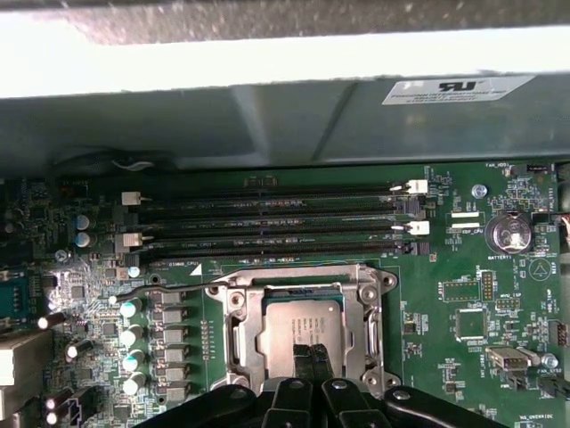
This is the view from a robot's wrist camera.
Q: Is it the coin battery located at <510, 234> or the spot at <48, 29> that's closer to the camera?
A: Closer: the spot at <48, 29>
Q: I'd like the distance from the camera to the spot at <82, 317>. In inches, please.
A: The camera is 7.5 inches from the spot at <82, 317>.
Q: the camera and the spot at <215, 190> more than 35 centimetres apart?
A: Nope
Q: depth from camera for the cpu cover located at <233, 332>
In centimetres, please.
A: About 18.7 centimetres.
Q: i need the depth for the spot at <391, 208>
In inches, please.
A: It's about 7.4 inches away.
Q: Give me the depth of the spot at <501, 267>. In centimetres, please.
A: 19.2 centimetres or so.
